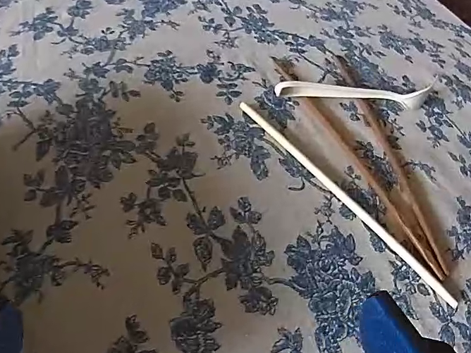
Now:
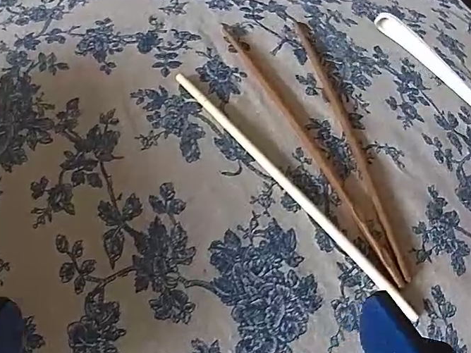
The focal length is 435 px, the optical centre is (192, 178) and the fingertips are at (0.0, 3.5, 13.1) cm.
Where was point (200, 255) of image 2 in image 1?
[278, 257]
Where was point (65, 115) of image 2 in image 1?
[144, 138]
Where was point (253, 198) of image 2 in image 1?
[316, 209]
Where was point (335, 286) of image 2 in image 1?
[389, 280]
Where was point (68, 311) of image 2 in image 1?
[168, 309]
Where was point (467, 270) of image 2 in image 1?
out of view
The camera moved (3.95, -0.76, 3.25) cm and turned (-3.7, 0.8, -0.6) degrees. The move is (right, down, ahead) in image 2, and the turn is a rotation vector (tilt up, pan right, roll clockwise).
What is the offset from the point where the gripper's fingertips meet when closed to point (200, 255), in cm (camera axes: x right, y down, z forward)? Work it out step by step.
Match in image 1: (278, 257)
Lens distortion: small
Corrected for the turn = (278, 257) rotated by (3.7, -0.8, 0.6) degrees = (270, 229)
Shift in x = 270 - 200 = 70 px
Pixels from centre = 270 - 192 = 78 px
Depth = (focal length × move right - pixels from centre × move ahead) / shift = (435 × 3.95 - 78 × 3.25) / 70 = (1718.25 - 253.5) / 70 = 1464.75 / 70 = 20.9 cm
Right of the camera = (x - centre x) × depth / focal length = (200 - 192) × 20.9 / 435 = 0.4 cm
Down from the camera = (y - centre y) × depth / focal length = (255 - 178) × 20.9 / 435 = 3.7 cm
From the fingertips = (right, down, depth) - fingertips = (0.4, 3.7, 20.9) - (0.0, 3.5, 13.1) = (0.4, 0.2, 7.8) cm
Between the fingers? no
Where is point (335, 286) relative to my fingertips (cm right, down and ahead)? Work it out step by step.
Match in image 1: (389, 280)
Lens distortion: too large to triangulate
Estimated depth ≈ 19.6 cm
Right of the camera ≈ 6.9 cm
Down from the camera ≈ 5.2 cm
From the fingertips = (right, down, depth) - fingertips = (6.9, 5.2, 19.6) - (0.0, 3.5, 13.1) = (6.9, 1.7, 6.5) cm
Between the fingers? no
